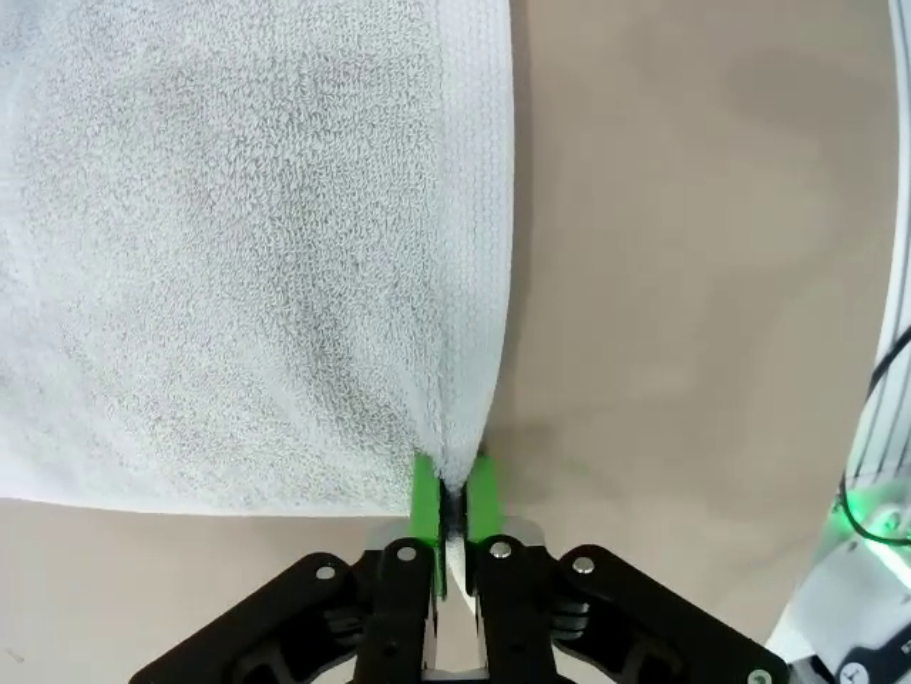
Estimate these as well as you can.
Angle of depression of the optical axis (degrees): 70°
